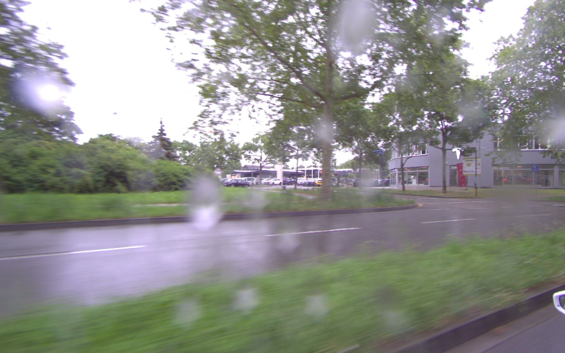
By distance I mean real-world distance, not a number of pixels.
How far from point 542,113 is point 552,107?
4.78m

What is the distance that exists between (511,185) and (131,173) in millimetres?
38325

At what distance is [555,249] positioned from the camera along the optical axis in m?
4.77

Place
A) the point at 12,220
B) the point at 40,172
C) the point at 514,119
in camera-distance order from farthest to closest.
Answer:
1. the point at 514,119
2. the point at 40,172
3. the point at 12,220

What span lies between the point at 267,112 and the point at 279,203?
964cm

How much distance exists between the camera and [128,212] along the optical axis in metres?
8.54

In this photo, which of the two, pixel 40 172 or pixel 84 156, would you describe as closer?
pixel 40 172

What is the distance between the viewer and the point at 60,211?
7.90 metres

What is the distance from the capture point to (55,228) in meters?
8.10

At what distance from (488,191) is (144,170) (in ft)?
103

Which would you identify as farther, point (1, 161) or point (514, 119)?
point (514, 119)

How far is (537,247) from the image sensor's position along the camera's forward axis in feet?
15.1

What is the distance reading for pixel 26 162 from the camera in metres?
18.9

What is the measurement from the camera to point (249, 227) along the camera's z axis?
1072 cm

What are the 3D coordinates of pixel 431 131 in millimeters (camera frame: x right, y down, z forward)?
(18054, -5258, 35628)

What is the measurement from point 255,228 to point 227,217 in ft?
3.97

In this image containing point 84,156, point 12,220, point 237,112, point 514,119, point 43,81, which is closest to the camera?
point 12,220

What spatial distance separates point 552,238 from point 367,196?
10393 millimetres

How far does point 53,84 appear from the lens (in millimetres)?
11861

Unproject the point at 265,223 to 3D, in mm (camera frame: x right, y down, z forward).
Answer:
(-636, 1672, 10931)

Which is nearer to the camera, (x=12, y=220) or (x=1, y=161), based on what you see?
(x=12, y=220)

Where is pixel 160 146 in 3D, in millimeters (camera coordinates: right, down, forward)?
(-18481, -4305, 44641)

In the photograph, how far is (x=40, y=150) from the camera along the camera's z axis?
2026 centimetres
